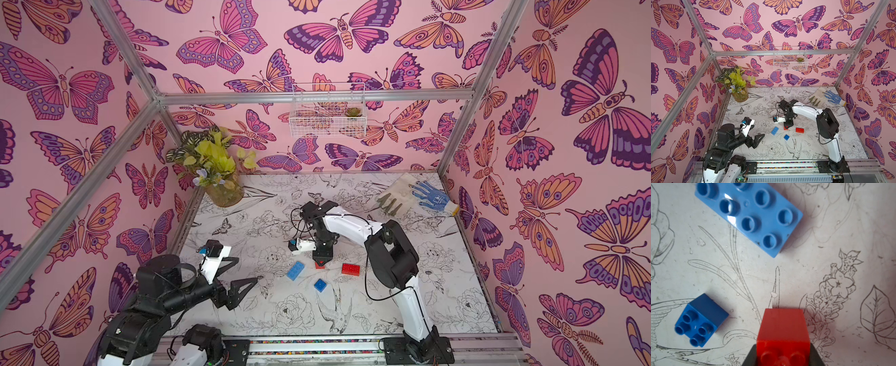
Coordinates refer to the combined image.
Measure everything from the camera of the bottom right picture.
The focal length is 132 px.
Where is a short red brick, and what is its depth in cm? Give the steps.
Position in the image: (783, 334)
Endpoints: (756, 349), (809, 349)
Size in the image = 809 - 756 = 53 px
Actual size: about 3.2 cm
Distance = focal length * actual size / size in the image = 132 * 3.2 / 53 = 8.0 cm
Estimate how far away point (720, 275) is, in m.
0.12
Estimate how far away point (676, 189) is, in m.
0.10
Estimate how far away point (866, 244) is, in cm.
9.4
